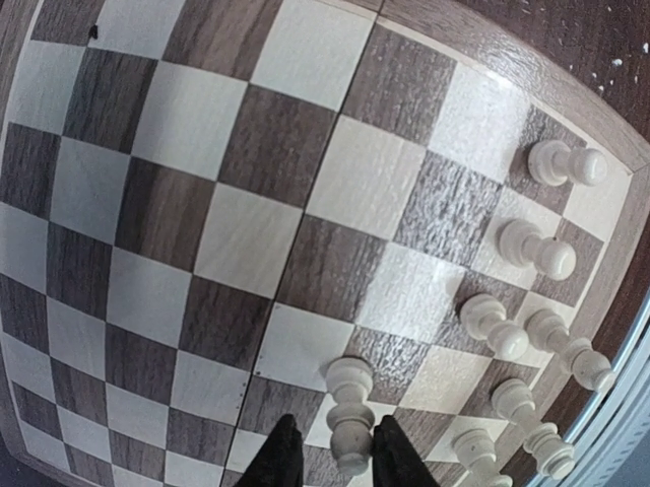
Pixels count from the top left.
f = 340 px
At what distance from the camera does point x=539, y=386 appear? 13.0 centimetres.
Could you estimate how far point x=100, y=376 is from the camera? 11.2 centimetres.
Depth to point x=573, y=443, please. 18.6 centimetres.
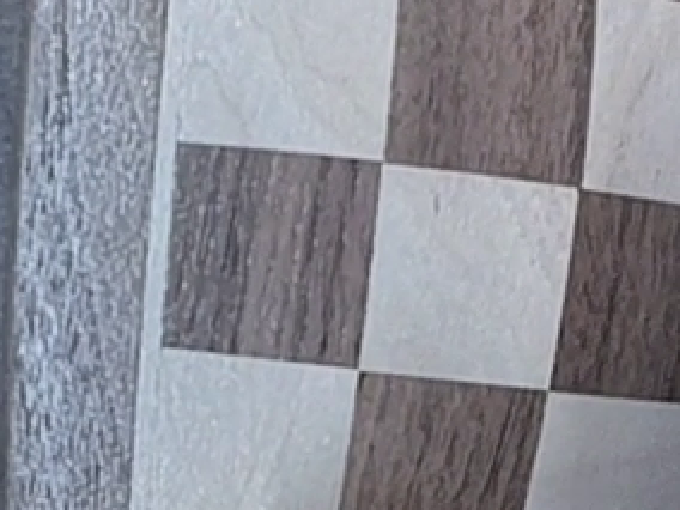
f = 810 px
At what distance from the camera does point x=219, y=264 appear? 11.7 centimetres.
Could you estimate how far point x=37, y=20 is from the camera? 11.2 centimetres.
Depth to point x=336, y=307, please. 11.8 centimetres.
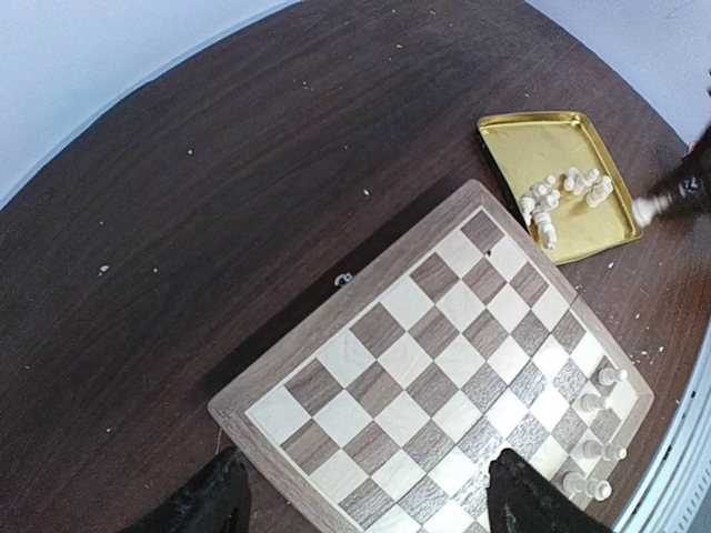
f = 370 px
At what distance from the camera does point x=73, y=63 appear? 27.3 centimetres.
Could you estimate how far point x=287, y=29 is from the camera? 39.4 centimetres.
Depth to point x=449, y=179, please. 35.0 centimetres.
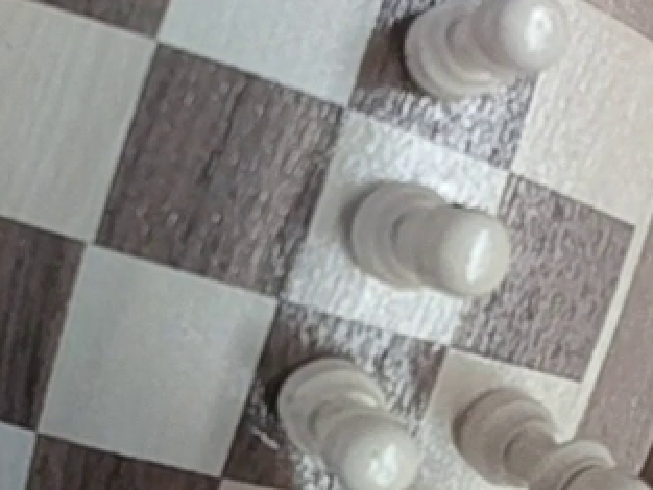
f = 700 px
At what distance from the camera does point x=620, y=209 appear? 12.0 centimetres.
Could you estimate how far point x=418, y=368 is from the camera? 11.3 centimetres.
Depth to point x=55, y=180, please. 9.4 centimetres.
